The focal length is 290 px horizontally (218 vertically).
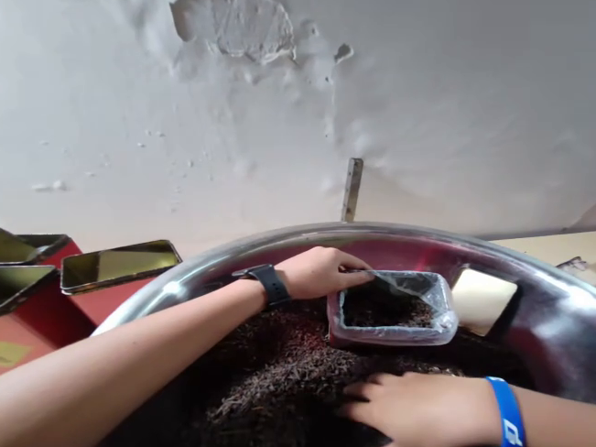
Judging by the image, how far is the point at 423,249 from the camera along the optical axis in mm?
473

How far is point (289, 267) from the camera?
29.9 cm

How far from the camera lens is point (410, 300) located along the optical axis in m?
0.335

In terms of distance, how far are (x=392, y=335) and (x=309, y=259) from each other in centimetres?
13.9

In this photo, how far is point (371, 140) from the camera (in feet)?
1.928

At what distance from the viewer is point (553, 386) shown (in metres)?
0.296

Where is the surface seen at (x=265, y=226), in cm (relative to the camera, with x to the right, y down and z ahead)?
(-6.5, 1.1, 64.6)

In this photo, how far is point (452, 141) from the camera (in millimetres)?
633

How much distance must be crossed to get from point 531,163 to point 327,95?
0.591m

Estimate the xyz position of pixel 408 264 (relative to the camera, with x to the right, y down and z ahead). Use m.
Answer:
(0.204, 0.099, 0.495)

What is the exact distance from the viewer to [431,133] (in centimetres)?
61.2

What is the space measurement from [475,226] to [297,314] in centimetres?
66.7

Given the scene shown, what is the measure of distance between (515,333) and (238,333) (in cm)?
41.8

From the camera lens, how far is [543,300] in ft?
1.141

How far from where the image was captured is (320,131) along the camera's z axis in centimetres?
56.1

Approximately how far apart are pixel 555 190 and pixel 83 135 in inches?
44.21

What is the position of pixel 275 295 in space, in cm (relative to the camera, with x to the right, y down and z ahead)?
(-2.0, 9.1, 26.7)
